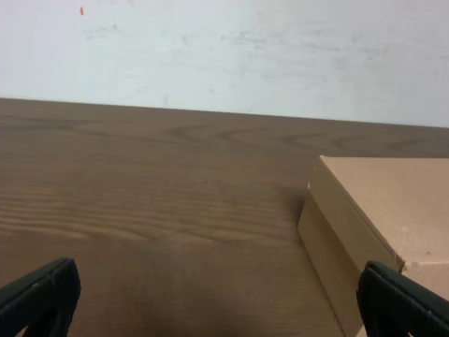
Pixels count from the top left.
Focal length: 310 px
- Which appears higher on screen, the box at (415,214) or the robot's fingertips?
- The box at (415,214) is higher in the shot.
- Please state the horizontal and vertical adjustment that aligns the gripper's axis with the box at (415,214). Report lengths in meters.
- It's 0.149 metres right and 0.058 metres down.
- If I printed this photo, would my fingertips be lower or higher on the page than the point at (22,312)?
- The fingertips are higher in the photo.
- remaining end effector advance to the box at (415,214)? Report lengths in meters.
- 0.118 metres forward.
